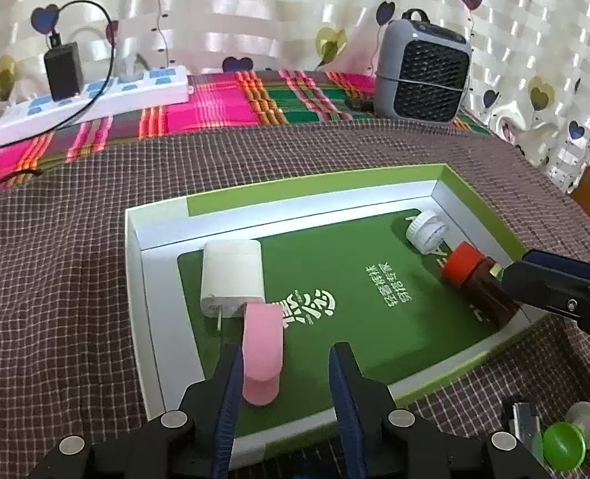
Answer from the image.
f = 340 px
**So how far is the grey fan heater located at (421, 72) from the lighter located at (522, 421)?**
Around 34.9 centimeters, point to point.

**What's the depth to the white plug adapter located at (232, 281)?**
That's 17.2 centimeters.

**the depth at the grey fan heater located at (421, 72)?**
I'd say 33.7 centimeters.

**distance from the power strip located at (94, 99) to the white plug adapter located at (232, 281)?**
Around 30.6 centimeters.

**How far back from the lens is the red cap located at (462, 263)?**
The depth is 19.2 centimeters.

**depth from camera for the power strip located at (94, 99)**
Roughly 32.1 centimeters from the viewpoint.

